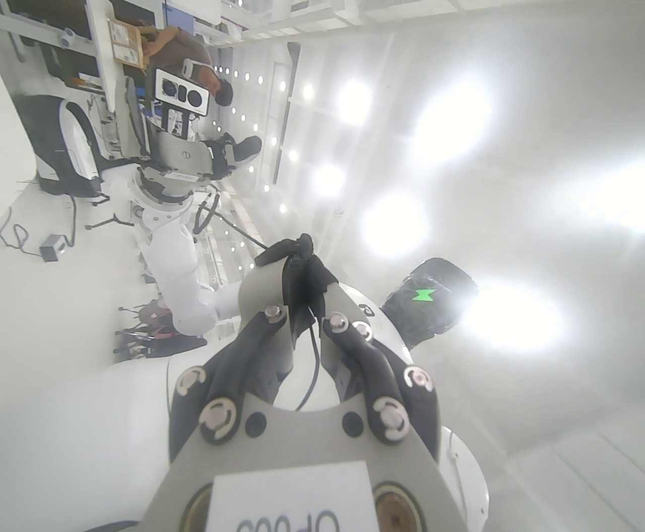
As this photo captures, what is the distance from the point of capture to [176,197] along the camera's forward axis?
1.078 ft

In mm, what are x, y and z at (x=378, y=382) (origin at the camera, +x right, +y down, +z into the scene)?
(22, 38, 71)

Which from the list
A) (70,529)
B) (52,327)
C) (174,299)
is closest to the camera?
(70,529)

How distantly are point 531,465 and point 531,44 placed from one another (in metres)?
3.839

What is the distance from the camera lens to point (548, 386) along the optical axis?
7.007 ft

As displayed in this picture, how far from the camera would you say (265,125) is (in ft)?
19.605

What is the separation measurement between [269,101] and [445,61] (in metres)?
4.647

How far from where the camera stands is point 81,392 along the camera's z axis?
281 mm

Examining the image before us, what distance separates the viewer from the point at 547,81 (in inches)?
71.80

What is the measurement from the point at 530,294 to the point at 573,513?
190.1cm

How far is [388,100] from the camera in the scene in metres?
2.837

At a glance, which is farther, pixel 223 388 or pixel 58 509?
pixel 58 509

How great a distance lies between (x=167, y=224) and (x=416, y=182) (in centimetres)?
305.0

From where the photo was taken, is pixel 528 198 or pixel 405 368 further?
pixel 528 198

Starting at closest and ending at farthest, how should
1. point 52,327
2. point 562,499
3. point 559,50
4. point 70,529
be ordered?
point 70,529 < point 52,327 < point 559,50 < point 562,499

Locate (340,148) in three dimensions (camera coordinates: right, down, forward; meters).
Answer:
(0.522, -1.997, 3.888)

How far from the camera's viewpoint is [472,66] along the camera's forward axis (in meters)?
2.112

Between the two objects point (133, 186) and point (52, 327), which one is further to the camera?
point (52, 327)

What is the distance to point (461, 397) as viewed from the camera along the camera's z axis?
2.877m

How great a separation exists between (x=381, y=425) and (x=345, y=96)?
4388 mm

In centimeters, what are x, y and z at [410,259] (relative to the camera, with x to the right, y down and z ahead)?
(139.3, -6.1, 310.2)

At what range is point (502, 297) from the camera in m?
2.118

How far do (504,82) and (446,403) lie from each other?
3.565m
